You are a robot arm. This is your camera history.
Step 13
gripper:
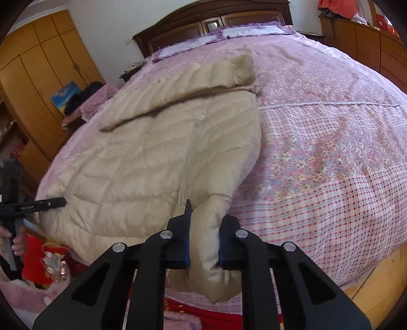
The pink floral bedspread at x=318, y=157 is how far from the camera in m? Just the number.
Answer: 0.146
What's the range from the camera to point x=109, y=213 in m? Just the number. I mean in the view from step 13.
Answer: 0.203
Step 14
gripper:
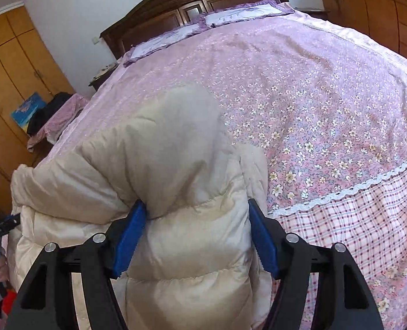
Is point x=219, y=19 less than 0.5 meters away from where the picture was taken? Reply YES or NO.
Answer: NO
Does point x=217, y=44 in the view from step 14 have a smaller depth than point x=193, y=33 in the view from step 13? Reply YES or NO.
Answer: YES
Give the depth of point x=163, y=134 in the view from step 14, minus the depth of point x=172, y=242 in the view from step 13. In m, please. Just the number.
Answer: 0.023
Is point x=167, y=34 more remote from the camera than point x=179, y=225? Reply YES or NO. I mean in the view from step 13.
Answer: YES
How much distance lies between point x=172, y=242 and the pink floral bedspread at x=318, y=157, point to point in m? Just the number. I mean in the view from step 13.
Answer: 0.174
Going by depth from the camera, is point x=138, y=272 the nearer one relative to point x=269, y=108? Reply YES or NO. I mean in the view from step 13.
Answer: YES
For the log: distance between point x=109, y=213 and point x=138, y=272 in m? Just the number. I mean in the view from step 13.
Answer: 0.193
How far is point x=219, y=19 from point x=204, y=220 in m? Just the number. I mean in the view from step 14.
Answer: 1.503
